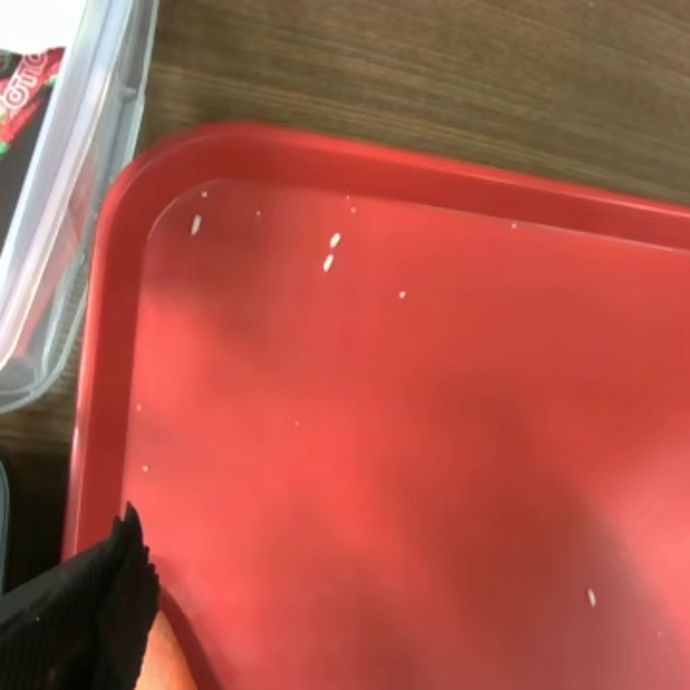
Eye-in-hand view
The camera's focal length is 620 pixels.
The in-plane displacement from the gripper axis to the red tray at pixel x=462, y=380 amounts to 0.6 in to the right and 1.9 in down.
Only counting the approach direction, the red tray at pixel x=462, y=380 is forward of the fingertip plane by 5.8 in.
